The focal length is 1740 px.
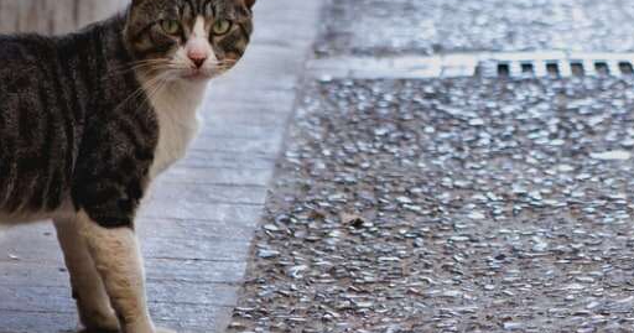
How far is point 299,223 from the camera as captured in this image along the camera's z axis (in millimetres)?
3704

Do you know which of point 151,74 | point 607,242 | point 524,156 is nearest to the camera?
point 151,74

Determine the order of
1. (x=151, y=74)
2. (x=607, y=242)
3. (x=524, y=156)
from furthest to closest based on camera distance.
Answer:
1. (x=524, y=156)
2. (x=607, y=242)
3. (x=151, y=74)

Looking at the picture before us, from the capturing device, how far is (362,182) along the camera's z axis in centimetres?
402

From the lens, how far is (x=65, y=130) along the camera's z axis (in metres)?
2.94

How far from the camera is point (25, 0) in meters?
4.29

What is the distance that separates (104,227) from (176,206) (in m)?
0.92

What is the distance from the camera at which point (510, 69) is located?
510 cm

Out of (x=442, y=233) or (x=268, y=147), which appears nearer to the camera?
(x=442, y=233)

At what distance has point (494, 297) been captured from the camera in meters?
3.24

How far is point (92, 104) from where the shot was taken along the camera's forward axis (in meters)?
2.99

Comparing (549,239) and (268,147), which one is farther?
(268,147)

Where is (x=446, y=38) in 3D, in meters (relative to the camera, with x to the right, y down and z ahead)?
(0.42, -0.41, 5.55)

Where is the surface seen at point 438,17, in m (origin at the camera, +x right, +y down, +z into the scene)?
(0.42, -0.51, 5.90)

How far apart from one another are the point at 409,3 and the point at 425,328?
3.20 metres

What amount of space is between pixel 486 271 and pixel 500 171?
74cm

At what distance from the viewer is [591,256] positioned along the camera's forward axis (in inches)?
137

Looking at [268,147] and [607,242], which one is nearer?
[607,242]

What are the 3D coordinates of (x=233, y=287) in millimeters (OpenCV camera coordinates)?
(-158, 230, 3311)

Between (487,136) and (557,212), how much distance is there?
0.66m

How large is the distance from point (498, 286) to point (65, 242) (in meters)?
0.82

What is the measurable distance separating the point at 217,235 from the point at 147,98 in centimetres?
68

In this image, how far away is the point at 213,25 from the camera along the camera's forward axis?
3.04m
